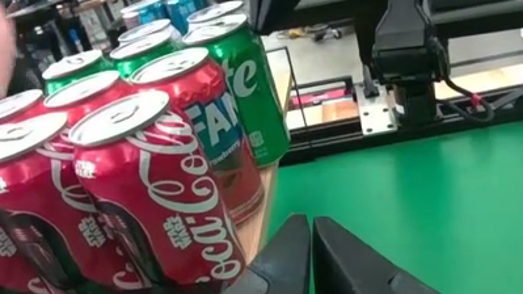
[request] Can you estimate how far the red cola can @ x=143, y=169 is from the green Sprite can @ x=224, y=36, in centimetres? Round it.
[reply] Approximately 15 centimetres.
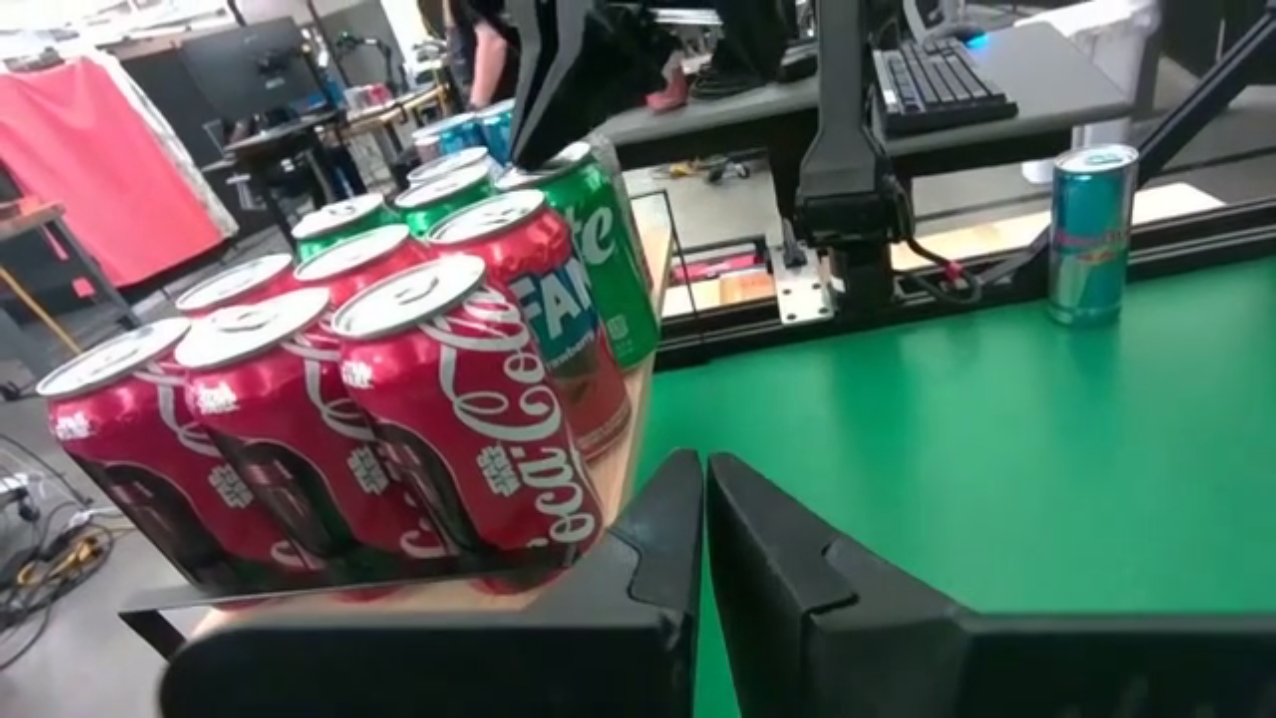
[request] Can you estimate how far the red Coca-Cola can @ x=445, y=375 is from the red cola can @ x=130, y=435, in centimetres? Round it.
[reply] Approximately 13 centimetres.
